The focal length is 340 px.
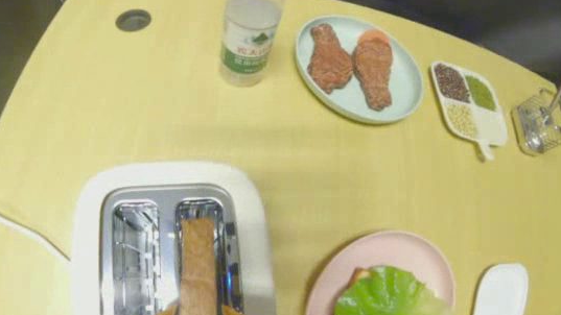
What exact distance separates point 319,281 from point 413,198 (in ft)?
0.635

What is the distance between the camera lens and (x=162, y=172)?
0.680 ft

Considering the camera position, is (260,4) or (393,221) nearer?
(260,4)

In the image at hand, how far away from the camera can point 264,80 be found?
473mm

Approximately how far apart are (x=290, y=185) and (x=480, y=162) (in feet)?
1.131

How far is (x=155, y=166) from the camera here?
0.686 ft

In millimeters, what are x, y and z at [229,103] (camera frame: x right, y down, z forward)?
(-65, -82, 444)

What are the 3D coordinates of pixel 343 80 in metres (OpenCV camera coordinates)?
(0.094, -0.126, 0.481)

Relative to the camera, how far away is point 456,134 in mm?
520

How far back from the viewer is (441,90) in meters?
0.534

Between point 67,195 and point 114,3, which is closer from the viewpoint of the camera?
point 67,195

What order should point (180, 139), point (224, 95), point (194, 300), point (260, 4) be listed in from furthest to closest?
point (224, 95)
point (180, 139)
point (260, 4)
point (194, 300)

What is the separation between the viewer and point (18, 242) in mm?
293

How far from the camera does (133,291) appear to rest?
0.614 feet

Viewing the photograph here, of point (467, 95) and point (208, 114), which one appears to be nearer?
point (208, 114)

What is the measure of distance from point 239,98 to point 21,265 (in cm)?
36.7

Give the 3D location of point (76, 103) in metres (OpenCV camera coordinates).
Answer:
(-0.264, -0.087, 0.390)

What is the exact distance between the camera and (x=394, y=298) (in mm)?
348

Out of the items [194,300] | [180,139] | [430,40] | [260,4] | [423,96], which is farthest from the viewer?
[430,40]

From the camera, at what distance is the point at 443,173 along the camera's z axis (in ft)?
1.571

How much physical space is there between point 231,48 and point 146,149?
174 mm

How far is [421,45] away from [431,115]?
192 mm

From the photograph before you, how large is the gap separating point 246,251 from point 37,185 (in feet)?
0.983
